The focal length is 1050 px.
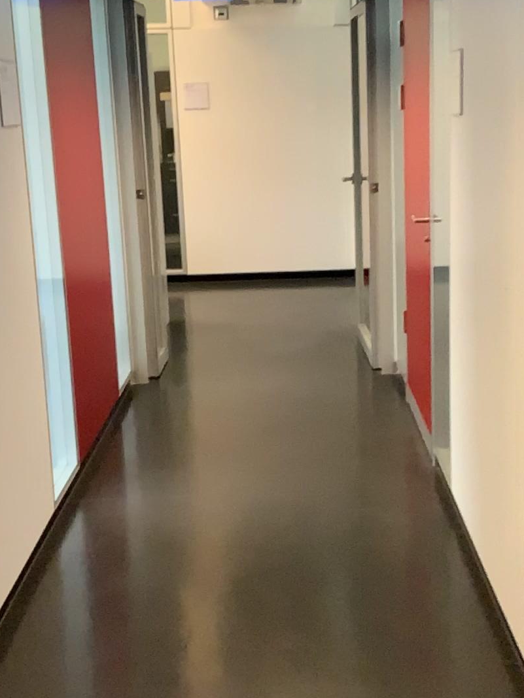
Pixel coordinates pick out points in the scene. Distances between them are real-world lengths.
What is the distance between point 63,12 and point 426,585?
2639 mm

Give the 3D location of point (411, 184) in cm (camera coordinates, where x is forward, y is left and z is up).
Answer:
(450, -65, 72)

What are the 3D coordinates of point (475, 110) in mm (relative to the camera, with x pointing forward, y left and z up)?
(2937, -609, 682)

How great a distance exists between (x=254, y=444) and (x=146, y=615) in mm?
1595

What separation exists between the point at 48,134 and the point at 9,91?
605 mm

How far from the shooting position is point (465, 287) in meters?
3.23

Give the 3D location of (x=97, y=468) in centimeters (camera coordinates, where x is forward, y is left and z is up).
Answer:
(460, 70, -51)

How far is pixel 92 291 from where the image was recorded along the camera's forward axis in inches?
184

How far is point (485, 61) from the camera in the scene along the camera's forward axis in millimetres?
2777

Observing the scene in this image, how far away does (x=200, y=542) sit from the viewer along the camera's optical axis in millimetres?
3830

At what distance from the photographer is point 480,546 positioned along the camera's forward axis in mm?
3073

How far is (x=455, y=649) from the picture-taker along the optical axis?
3.02 m

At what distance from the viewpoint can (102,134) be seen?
4869 mm

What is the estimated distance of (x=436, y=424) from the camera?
4.34 metres

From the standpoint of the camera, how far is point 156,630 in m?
3.23
